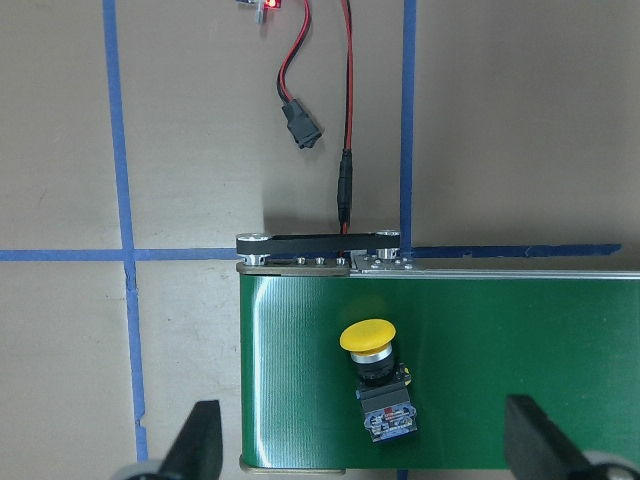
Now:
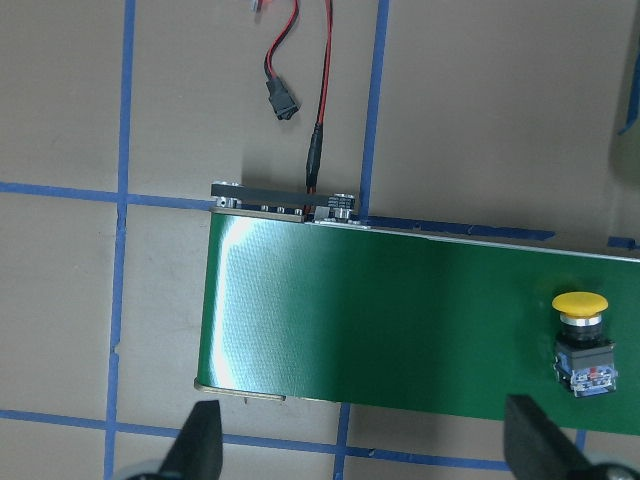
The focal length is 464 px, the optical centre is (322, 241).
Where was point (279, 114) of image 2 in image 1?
[301, 143]
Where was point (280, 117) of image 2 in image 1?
[302, 146]
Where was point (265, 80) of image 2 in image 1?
[280, 104]
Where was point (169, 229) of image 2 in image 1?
[186, 284]
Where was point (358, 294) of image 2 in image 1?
[419, 349]
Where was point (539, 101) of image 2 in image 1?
[597, 98]
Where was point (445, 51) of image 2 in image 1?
[485, 50]
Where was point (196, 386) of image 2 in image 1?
[243, 466]
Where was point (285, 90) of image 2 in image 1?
[305, 114]
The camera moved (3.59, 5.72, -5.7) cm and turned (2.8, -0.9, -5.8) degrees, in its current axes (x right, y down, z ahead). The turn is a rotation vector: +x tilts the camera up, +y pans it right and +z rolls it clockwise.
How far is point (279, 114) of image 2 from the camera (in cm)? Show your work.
Same point in image 1: (301, 143)
Lens distortion: small
Without the rotation = (301, 143) rotated by (-2.8, 0.9, 5.8) degrees = (317, 165)
Disparity in y = 165 - 114 = 51 px
Pixels from centre = 165 - 241 = -76 px
Depth = (focal length · move down - pixels from centre · move ahead) / disparity = (464 · 5.72 - (-76) · (-5.7)) / 51 = (2654.08 - 433.2) / 51 = 2220.88 / 51 = 43.5 cm
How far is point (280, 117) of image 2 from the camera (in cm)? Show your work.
Same point in image 1: (302, 146)
Lens distortion: small
Without the rotation = (302, 146) rotated by (-2.8, 0.9, 5.8) degrees = (318, 168)
Disparity in y = 168 - 117 = 51 px
Pixels from centre = 168 - 241 = -73 px
Depth = (focal length · move down - pixels from centre · move ahead) / disparity = (464 · 5.72 - (-73) · (-5.7)) / 51 = (2654.08 - 416.1) / 51 = 2237.98 / 51 = 43.9 cm
